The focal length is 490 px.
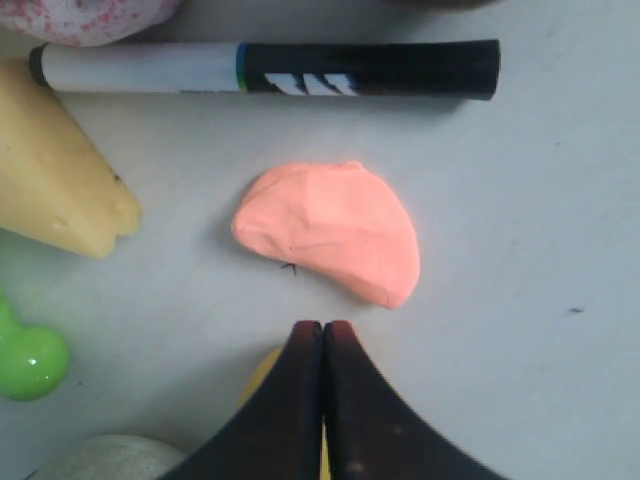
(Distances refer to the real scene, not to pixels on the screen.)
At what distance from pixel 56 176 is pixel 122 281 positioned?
0.209 ft

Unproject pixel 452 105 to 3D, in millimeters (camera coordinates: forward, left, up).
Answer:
(159, -43, 37)

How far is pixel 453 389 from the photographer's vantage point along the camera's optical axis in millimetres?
208

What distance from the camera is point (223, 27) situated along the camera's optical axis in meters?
0.160

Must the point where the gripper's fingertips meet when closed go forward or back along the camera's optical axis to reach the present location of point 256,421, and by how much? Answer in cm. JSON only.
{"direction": "back", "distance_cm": 4.5}

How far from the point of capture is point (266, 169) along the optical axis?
17.9cm

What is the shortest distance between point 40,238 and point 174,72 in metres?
0.072

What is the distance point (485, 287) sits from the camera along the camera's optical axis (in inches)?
7.30

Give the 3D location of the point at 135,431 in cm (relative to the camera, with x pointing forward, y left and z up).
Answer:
(25.3, 9.3, -10.7)

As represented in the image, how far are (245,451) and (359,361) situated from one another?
0.034m

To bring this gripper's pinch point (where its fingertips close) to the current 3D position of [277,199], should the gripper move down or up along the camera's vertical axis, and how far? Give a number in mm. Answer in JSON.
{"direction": "up", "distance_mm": 41}

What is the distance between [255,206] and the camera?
171 millimetres

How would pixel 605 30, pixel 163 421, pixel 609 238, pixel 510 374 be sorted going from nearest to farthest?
pixel 605 30 < pixel 609 238 < pixel 510 374 < pixel 163 421

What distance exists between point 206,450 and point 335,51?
0.379 ft

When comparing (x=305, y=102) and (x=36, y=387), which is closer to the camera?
(x=305, y=102)

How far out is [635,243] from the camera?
169 mm

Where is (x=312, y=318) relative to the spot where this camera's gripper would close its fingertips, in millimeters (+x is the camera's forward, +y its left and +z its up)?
(85, 4, -7)

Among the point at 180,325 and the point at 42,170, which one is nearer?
the point at 42,170

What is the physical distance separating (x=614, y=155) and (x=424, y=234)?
0.065 m

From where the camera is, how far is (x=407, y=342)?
0.662 ft

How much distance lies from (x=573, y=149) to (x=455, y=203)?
4.0 cm

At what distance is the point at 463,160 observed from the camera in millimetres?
166

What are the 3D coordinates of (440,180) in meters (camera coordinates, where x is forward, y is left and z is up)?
(0.170, -0.042, 0.014)

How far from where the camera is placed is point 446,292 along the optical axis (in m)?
0.189

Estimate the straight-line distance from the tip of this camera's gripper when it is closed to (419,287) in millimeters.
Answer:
80

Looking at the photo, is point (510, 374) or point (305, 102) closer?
point (305, 102)

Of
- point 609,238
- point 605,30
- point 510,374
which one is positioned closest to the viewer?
point 605,30
